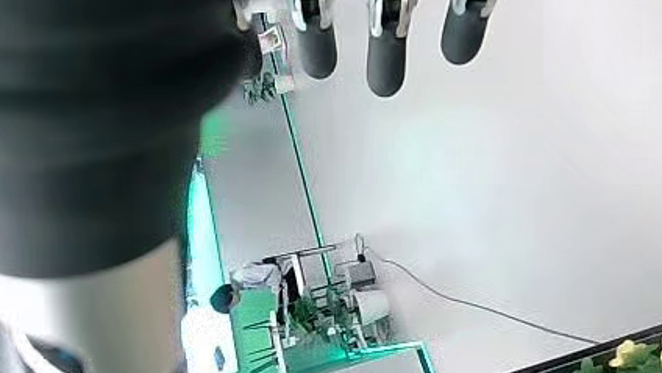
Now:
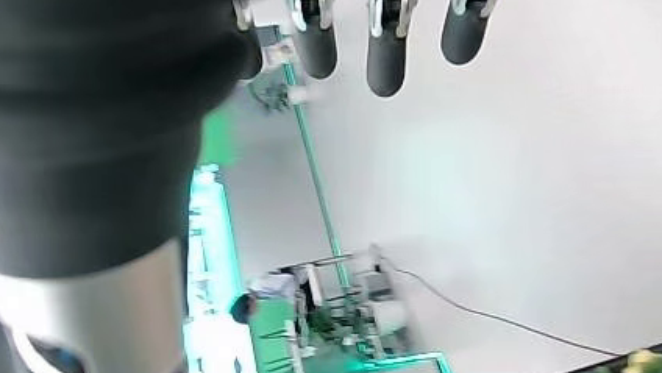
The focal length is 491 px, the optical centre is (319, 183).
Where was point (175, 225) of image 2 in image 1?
on the gripper
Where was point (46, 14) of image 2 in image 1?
on the gripper
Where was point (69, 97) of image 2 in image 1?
on the gripper
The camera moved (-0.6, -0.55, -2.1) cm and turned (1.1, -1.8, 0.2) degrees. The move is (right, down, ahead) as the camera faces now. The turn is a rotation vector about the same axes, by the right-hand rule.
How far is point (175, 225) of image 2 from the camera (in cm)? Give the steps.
Same point in image 1: it moves with the camera, so can't triangulate
Depth by eye ≈ 7.6 cm
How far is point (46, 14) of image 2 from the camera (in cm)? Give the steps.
Same point in image 1: it moves with the camera, so can't triangulate
Depth by eye ≈ 5.0 cm
